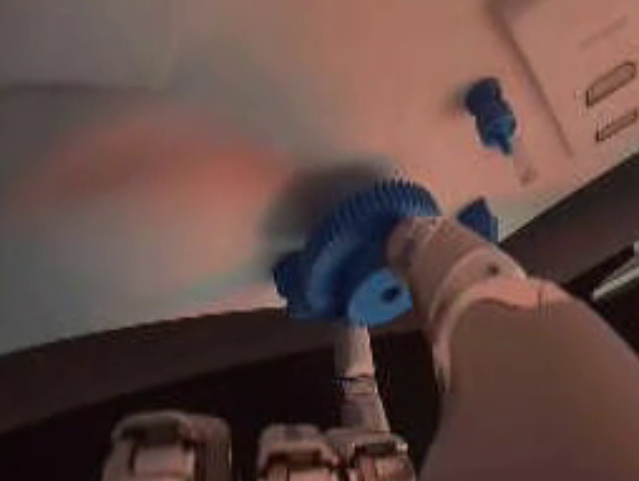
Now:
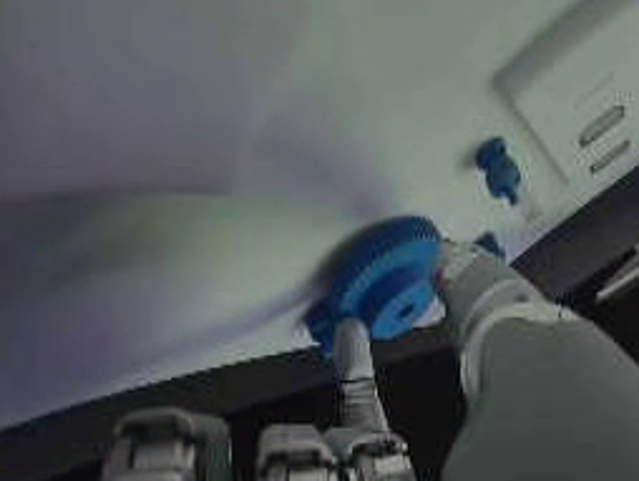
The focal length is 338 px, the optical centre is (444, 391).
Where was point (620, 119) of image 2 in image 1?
[630, 80]
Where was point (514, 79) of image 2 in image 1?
[511, 4]
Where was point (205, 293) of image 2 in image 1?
[155, 230]
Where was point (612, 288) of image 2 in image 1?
[609, 287]
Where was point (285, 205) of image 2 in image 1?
[240, 129]
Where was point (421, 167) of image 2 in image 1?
[400, 101]
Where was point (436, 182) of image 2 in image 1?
[418, 123]
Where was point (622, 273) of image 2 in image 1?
[619, 273]
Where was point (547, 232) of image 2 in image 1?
[544, 209]
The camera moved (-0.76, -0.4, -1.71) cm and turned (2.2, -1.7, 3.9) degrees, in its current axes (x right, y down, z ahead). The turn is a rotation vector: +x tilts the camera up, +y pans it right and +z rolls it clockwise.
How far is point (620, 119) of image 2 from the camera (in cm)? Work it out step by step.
Same point in image 1: (630, 80)
Lens distortion: too large to triangulate
Depth ≈ 12.1 cm
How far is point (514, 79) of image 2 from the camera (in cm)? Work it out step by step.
Same point in image 1: (511, 4)
Lens distortion: too large to triangulate
Depth ≈ 8.6 cm
